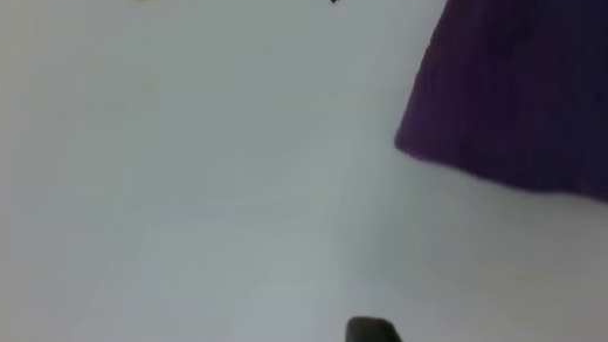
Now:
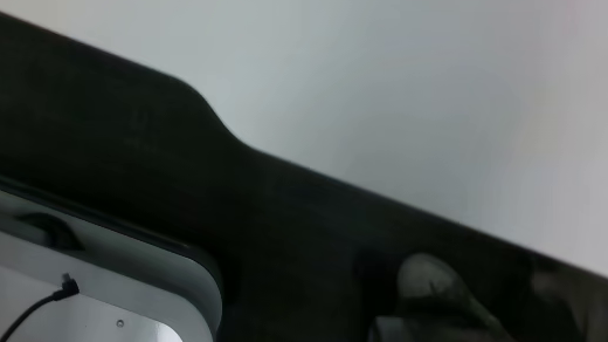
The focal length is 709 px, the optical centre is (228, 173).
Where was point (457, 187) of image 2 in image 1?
out of view
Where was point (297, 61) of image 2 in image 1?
out of view
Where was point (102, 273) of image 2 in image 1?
out of view
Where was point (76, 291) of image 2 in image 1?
out of view
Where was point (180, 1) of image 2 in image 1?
out of view
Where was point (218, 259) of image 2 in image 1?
out of view
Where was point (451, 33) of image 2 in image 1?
out of view
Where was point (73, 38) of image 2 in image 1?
out of view
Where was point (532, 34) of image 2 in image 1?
out of view
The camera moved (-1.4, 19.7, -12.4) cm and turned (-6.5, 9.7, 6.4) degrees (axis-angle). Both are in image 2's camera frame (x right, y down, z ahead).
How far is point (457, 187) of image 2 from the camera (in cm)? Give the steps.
Same point in image 1: out of view, so can't triangulate
Depth ≈ 44.1 cm
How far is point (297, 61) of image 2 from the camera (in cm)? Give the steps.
Same point in image 1: out of view, so can't triangulate
Depth ≈ 43.8 cm
